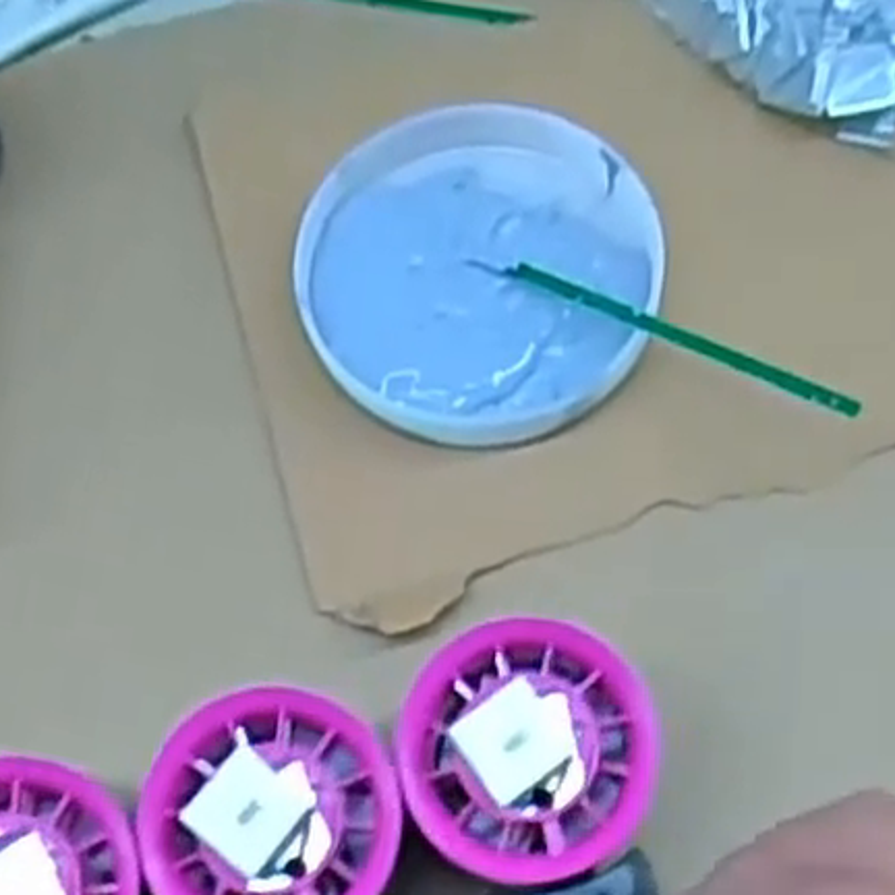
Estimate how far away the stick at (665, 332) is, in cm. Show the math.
Endpoints: (509, 266), (859, 412)
True size ≈ 10.1 cm
Size in the image = √((859 − 509)² + (412 − 266)²) = 379 px
Focal length ≈ 1510 px
Distance from the camera = focal length × true size ÷ size in the image = 1510 × 10.1 ÷ 379 = 40.2 cm
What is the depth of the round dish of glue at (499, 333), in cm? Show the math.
Endpoints: (290, 269), (664, 269)
True size ≈ 10.6 cm
Size in the image = 664 − 290 = 374 px
Distance from the camera = focal length × true size ÷ size in the image = 1510 × 10.6 ÷ 374 = 42.8 cm
